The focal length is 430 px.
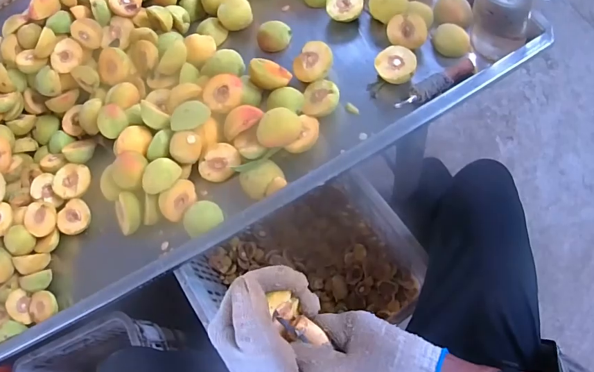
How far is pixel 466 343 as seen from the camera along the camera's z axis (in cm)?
44.5

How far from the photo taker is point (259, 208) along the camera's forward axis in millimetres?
551

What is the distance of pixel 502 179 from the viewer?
1.471 ft

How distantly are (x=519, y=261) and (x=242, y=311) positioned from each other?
317 mm

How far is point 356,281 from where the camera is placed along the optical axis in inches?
31.53

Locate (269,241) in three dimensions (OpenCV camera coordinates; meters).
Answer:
(-0.061, 0.124, 0.947)

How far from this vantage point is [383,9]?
2.112ft

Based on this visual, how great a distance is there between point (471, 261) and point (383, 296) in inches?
14.59

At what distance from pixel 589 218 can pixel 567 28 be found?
2.033 ft

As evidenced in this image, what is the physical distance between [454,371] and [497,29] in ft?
1.57

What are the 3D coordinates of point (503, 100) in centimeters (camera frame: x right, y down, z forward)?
(55.8, -22.6, 103.6)

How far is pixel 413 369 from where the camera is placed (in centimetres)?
33.4

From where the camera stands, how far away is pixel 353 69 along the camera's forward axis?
2.158ft

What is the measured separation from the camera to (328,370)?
0.34 meters

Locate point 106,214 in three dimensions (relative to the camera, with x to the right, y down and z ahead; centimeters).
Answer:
(-31.6, 4.7, 66.0)

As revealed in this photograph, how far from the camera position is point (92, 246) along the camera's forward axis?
0.66m
